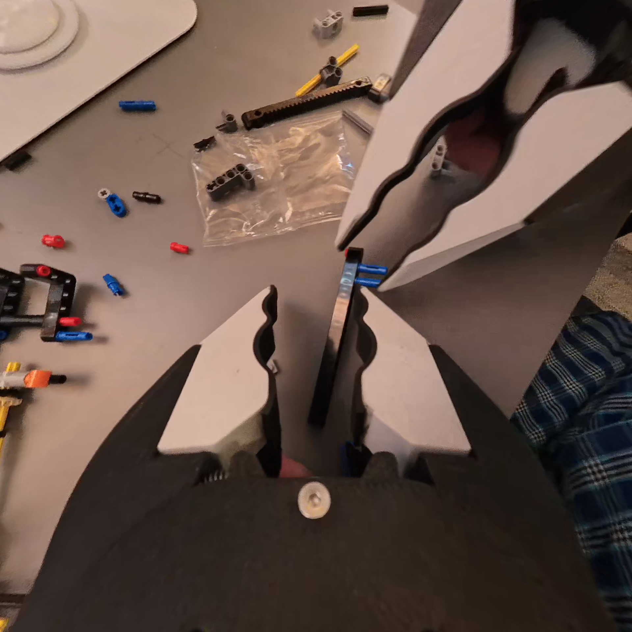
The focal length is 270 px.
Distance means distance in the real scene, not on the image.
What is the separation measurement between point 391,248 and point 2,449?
248mm

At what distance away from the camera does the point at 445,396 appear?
0.242 ft

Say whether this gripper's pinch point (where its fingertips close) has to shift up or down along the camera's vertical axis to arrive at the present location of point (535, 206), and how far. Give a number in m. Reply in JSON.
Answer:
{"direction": "up", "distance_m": 0.025}

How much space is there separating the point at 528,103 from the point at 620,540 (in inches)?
6.68

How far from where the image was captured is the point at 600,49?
3.43 inches

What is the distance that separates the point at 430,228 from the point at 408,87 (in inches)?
3.75

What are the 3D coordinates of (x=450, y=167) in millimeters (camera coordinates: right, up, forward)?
(99, 109, 196)

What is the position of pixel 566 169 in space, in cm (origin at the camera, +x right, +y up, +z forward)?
(8.6, 5.0, 9.1)

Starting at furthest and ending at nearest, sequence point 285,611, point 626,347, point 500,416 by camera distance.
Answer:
1. point 626,347
2. point 500,416
3. point 285,611

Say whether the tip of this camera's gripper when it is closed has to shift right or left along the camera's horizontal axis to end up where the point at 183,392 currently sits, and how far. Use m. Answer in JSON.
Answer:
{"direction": "left", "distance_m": 0.038}

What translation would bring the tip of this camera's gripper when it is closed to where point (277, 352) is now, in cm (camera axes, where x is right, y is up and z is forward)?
(-2.3, -3.7, 0.7)

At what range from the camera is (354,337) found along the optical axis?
16.3 centimetres

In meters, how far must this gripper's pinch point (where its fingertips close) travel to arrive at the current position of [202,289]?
0.072

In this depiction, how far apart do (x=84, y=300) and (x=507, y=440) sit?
21.3 centimetres

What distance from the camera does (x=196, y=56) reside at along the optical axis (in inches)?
8.20

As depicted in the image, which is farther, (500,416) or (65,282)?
(65,282)

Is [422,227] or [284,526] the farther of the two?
[422,227]

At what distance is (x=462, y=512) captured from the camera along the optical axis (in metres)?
0.047

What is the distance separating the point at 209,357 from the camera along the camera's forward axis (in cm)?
8.7

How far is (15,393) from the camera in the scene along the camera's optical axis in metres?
0.145

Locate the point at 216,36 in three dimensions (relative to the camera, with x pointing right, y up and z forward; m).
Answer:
(-0.080, 0.225, 0.214)

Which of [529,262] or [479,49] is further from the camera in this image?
[529,262]

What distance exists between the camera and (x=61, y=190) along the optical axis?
6.93 inches

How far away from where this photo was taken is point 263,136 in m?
0.193

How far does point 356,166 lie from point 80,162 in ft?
0.625

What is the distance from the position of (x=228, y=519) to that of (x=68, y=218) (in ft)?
0.706

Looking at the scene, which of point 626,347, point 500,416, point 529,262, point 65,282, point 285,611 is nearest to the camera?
point 285,611
